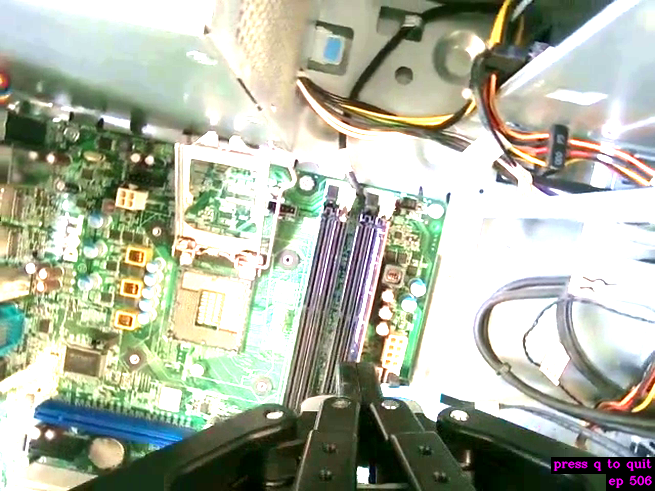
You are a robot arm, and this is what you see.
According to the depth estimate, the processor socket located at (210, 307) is 22.7 centimeters from the camera.
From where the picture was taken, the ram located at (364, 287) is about 21.2 centimeters away.
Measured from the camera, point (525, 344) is 23.6 centimeters away.
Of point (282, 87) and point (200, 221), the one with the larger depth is point (200, 221).
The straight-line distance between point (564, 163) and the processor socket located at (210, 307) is 19.8 centimeters.
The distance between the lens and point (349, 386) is 13.4 centimeters.
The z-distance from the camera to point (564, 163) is 19.4 centimeters.
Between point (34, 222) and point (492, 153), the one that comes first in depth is point (492, 153).
